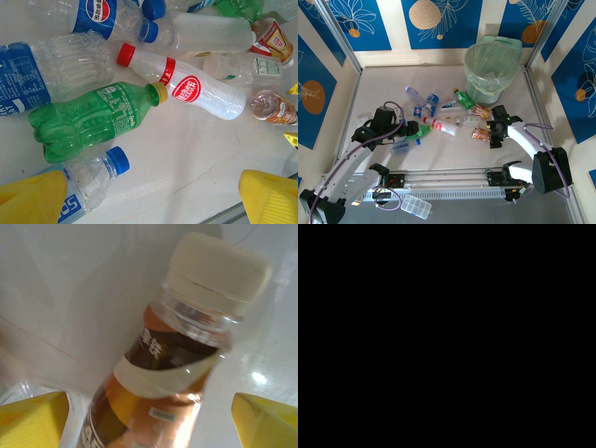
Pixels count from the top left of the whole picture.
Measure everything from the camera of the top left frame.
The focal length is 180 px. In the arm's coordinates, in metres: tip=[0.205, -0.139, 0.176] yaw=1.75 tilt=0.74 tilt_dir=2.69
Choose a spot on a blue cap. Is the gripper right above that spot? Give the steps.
Blue cap: at (119, 160)
Spot straight below the gripper: (97, 156)
Offset right in the image ≈ 0.022 m
Offset up in the image ≈ -0.005 m
Image right, in the arm's axes = (cos(yaw), sin(yaw)) = (cos(1.75), sin(1.75)) = (-0.178, 0.984)
Image up, in the arm's axes = (-sin(yaw), cos(yaw)) = (-0.984, -0.178)
Move = offset right · image right + offset up · image up = 0.022 · (-0.178, 0.984) + (-0.005) · (-0.984, -0.178) = (0.001, 0.023) m
Target = tip + move = (0.205, -0.139) + (0.001, 0.023) = (0.206, -0.116) m
Distance to move = √(0.001² + 0.023²) = 0.023 m
Lined up (within 0.02 m)? 0.023 ≥ 0.02, so no
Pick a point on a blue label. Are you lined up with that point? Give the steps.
Blue label: at (27, 73)
Spot straight below the gripper: (97, 156)
Offset right in the image ≈ -0.069 m
Offset up in the image ≈ 0.077 m
Image right, in the arm's axes = (cos(yaw), sin(yaw)) = (cos(1.75), sin(1.75)) = (-0.178, 0.984)
Image up, in the arm's axes = (-sin(yaw), cos(yaw)) = (-0.984, -0.178)
Move = offset right · image right + offset up · image up = -0.069 · (-0.178, 0.984) + 0.077 · (-0.984, -0.178) = (-0.063, -0.082) m
Target = tip + move = (0.205, -0.139) + (-0.063, -0.082) = (0.142, -0.221) m
Distance to move = √((-0.063)² + (-0.082)²) = 0.103 m
Lined up (within 0.02 m)? 0.103 ≥ 0.02, so no
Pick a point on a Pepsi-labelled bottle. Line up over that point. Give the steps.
Pepsi-labelled bottle: at (107, 14)
Spot straight below the gripper: (97, 156)
Offset right in the image ≈ 0.001 m
Offset up in the image ≈ 0.158 m
Image right, in the arm's axes = (cos(yaw), sin(yaw)) = (cos(1.75), sin(1.75)) = (-0.178, 0.984)
Image up, in the arm's axes = (-sin(yaw), cos(yaw)) = (-0.984, -0.178)
Move = offset right · image right + offset up · image up = 0.001 · (-0.178, 0.984) + 0.158 · (-0.984, -0.178) = (-0.156, -0.027) m
Target = tip + move = (0.205, -0.139) + (-0.156, -0.027) = (0.049, -0.166) m
Distance to move = √((-0.156)² + (-0.027)²) = 0.158 m
Already lined up (within 0.02 m)? 0.158 ≥ 0.02, so no
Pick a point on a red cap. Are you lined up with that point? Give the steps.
Red cap: at (126, 55)
Spot straight below the gripper: (97, 156)
Offset right in the image ≈ 0.035 m
Offset up in the image ≈ 0.129 m
Image right, in the arm's axes = (cos(yaw), sin(yaw)) = (cos(1.75), sin(1.75)) = (-0.178, 0.984)
Image up, in the arm's axes = (-sin(yaw), cos(yaw)) = (-0.984, -0.178)
Move = offset right · image right + offset up · image up = 0.035 · (-0.178, 0.984) + 0.129 · (-0.984, -0.178) = (-0.133, 0.011) m
Target = tip + move = (0.205, -0.139) + (-0.133, 0.011) = (0.072, -0.128) m
Distance to move = √((-0.133)² + 0.011²) = 0.133 m
Lined up (within 0.02 m)? 0.133 ≥ 0.02, so no
